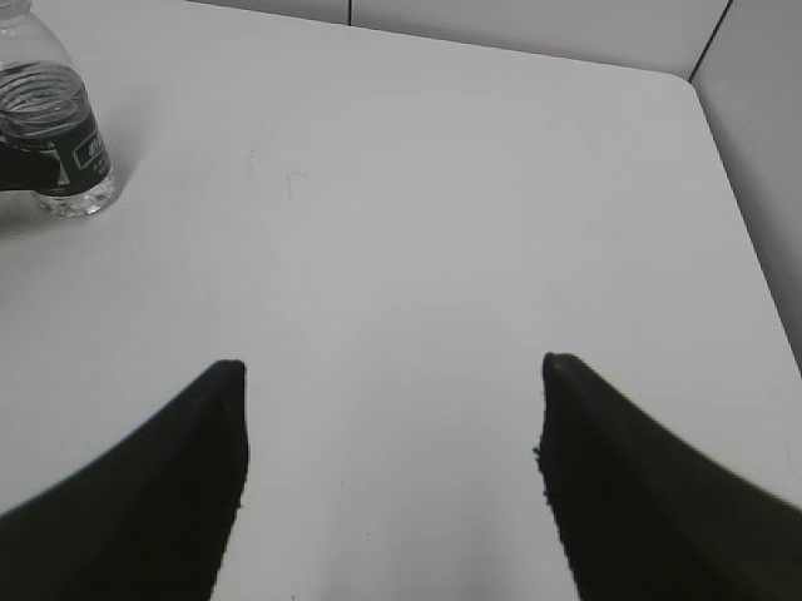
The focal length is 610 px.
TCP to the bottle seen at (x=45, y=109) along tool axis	30.6 cm.
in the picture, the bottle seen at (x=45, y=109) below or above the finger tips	Above.
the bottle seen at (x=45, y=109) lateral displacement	Left 21.6 cm.
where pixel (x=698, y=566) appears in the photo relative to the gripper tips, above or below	Below.
